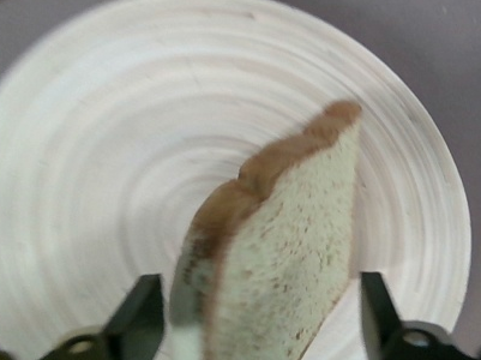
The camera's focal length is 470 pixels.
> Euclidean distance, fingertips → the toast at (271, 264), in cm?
The gap is 1.3 centimetres.
